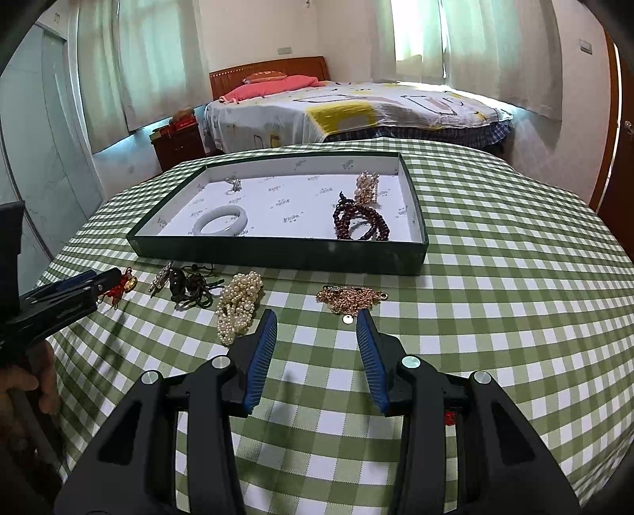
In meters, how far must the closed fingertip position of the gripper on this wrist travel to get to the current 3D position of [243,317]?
0.071

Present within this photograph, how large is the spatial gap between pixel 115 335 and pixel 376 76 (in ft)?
7.993

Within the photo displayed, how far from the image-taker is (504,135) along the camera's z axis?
993 millimetres

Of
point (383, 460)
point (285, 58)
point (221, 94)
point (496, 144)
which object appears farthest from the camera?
point (285, 58)

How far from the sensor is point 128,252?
0.898 feet

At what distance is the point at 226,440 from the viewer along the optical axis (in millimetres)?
47

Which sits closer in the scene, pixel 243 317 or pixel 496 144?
pixel 243 317

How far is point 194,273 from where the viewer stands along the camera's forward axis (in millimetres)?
224

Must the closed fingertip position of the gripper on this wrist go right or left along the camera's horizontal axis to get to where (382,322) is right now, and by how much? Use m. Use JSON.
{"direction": "right", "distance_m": 0.046}

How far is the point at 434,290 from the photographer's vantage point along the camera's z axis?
17.9cm

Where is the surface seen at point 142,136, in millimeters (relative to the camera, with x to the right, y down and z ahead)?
(-1746, -1197, 1759)

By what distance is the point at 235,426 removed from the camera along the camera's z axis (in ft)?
0.380

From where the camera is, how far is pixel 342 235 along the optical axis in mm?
229

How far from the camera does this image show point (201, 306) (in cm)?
19.1

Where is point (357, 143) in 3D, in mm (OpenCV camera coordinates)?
(94, -260, 519)

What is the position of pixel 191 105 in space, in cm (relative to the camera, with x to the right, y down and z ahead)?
(-122.9, -146.3, 182.4)

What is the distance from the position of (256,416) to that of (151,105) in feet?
8.562

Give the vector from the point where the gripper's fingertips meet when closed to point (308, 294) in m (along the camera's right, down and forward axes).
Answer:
(-0.008, -0.006, 0.062)

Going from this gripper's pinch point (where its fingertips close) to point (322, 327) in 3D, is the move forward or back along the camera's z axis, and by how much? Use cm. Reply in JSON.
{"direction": "forward", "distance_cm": 3.8}

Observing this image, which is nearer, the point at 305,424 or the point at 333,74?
the point at 305,424

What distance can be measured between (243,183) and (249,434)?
1.146ft

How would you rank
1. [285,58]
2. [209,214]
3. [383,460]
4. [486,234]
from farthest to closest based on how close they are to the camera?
1. [285,58]
2. [209,214]
3. [486,234]
4. [383,460]

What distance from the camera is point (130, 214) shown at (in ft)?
1.229

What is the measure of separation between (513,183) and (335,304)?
1.299 feet

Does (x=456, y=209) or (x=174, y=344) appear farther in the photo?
(x=456, y=209)

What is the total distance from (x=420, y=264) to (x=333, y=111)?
1.863 ft

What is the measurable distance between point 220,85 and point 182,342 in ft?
8.590
